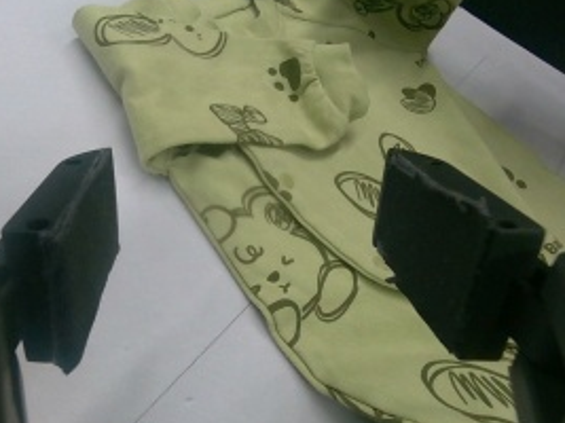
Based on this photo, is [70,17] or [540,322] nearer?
[540,322]

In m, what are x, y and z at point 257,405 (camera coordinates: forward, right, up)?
(0.174, -0.010, -0.074)

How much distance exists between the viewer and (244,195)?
21.9 centimetres

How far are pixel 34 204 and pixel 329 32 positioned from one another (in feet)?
1.00

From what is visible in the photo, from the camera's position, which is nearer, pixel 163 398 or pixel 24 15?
pixel 163 398

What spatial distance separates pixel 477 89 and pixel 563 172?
0.287ft

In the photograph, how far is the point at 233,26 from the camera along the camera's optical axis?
1.011ft

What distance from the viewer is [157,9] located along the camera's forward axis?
27.1 centimetres

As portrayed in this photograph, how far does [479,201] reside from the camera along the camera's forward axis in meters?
0.09

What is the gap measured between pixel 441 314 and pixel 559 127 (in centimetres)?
36.0

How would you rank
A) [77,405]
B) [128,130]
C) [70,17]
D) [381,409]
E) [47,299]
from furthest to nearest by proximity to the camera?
[70,17] → [128,130] → [381,409] → [77,405] → [47,299]

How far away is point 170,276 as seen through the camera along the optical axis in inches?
7.48

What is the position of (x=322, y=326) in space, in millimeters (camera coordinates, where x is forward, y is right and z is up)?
(201, 17, -50)

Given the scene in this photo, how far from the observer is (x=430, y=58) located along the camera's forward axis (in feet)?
1.28

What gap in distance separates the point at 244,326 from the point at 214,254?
0.04 metres

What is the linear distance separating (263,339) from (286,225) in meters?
0.06

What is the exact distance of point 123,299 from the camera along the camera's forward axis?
17.6 centimetres

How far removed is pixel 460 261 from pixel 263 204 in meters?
0.14

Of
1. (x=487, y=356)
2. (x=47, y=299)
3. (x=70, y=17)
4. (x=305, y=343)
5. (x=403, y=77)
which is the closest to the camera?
(x=47, y=299)

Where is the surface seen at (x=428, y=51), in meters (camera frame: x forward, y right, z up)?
(0.394, 0.116, 0.129)

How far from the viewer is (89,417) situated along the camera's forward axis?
0.15 m

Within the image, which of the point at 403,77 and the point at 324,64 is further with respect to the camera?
the point at 403,77

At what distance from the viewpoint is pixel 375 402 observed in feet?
0.57
